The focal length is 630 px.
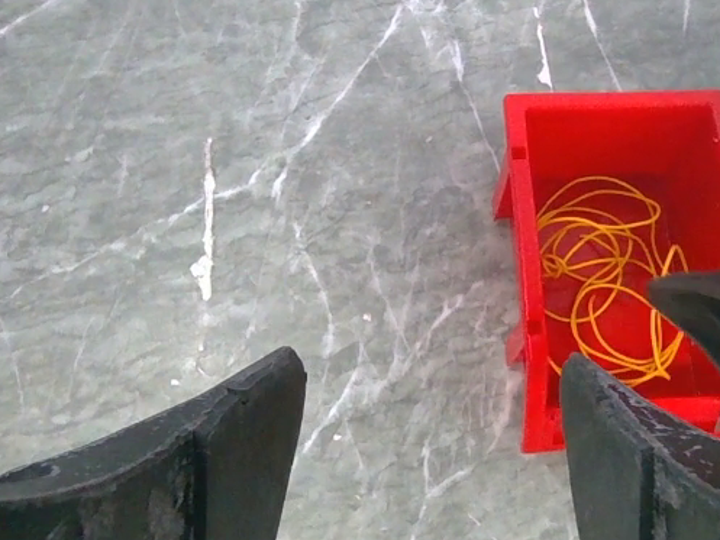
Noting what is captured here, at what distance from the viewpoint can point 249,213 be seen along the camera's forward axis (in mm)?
396

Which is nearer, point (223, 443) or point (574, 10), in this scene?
point (223, 443)

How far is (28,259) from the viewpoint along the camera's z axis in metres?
0.40

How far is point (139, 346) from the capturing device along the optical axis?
1.233ft

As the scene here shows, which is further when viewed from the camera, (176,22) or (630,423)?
(176,22)

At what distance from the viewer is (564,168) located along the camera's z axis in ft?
1.22

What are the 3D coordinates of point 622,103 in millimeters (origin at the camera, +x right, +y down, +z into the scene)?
(137, -87, 312)

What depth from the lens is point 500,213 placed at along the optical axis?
37.4cm

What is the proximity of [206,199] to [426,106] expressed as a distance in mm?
150

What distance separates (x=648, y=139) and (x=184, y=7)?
317 millimetres

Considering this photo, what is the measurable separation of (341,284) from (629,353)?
0.17 m

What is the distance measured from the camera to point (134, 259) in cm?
39.3

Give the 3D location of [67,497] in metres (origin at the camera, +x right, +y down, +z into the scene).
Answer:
(-0.030, 0.023, 0.068)

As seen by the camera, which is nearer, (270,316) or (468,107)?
(270,316)

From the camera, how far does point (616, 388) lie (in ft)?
0.35

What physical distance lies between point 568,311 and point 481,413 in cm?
7.9

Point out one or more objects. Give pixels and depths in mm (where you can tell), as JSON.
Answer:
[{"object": "red bin", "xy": [522, 229], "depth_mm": 294}, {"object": "yellow-orange cables", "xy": [604, 288]}]

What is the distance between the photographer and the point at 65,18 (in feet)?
1.48
